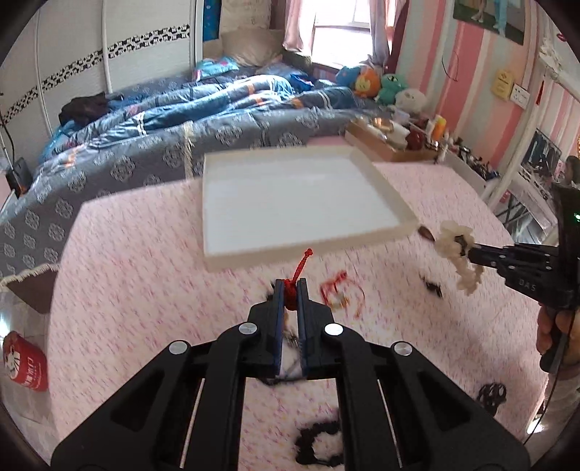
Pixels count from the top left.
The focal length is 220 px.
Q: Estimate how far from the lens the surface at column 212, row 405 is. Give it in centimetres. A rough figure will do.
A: 4 centimetres
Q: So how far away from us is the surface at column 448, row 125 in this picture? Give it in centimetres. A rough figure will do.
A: 83 centimetres
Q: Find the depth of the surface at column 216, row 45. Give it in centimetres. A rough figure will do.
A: 168 centimetres
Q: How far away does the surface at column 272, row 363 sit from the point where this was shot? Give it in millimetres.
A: 61 millimetres
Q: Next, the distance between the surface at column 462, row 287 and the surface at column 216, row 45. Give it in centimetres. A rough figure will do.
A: 271 centimetres
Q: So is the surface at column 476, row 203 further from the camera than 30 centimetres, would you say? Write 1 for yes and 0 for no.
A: 1
